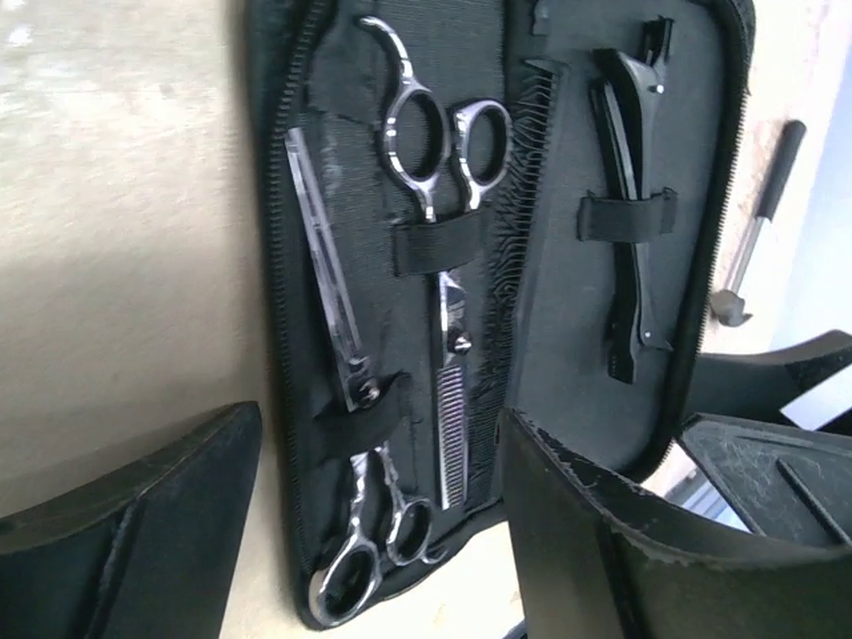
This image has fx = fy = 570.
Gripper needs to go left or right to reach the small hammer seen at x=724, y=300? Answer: Right.
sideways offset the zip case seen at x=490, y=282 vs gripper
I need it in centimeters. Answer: Right: 3.7 cm.
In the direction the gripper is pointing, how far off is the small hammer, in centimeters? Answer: Approx. 20.1 cm.
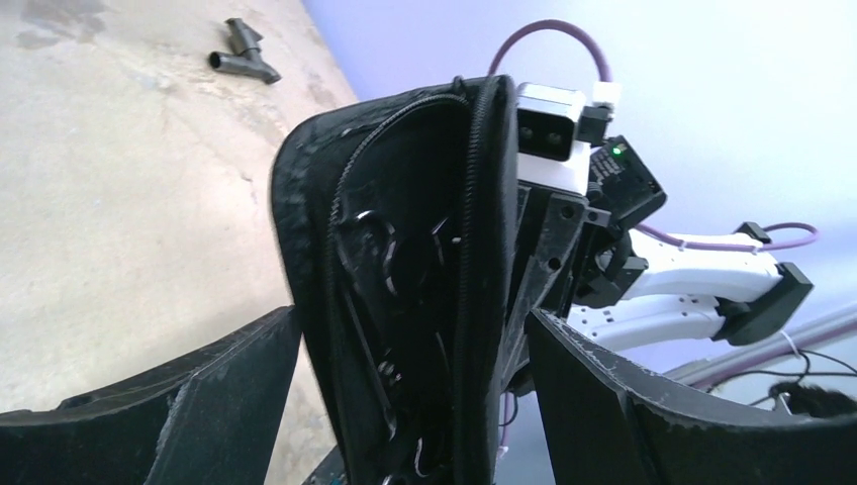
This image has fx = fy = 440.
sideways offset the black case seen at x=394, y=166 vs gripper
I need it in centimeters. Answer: Left: 0.4 cm.
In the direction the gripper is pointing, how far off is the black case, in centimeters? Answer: Approx. 2.5 cm.
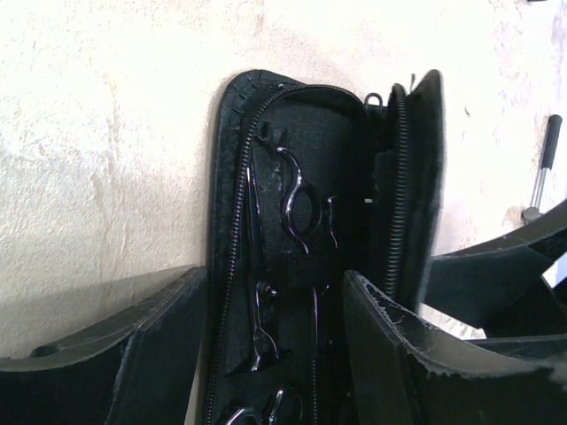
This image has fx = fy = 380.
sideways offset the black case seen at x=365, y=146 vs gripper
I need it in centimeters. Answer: Right: 4.5 cm.
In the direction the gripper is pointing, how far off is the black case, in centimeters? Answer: Approx. 7.9 cm.
